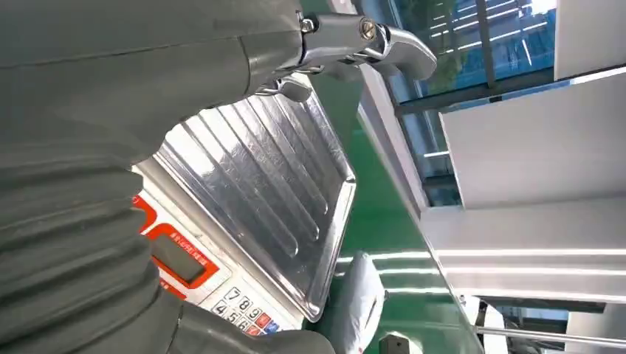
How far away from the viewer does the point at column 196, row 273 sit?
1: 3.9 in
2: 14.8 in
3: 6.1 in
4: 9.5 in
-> 4
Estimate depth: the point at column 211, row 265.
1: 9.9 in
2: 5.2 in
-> 1
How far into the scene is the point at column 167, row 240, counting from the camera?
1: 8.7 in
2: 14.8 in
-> 1
